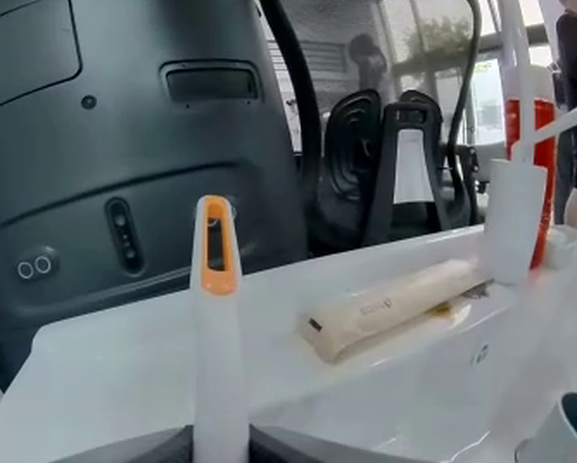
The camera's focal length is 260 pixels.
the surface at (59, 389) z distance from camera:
10 centimeters
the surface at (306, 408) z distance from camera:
11 centimeters
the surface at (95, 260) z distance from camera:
24 centimeters
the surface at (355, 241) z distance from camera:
62 centimeters
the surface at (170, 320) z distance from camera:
16 centimeters
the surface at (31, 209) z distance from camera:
20 centimeters
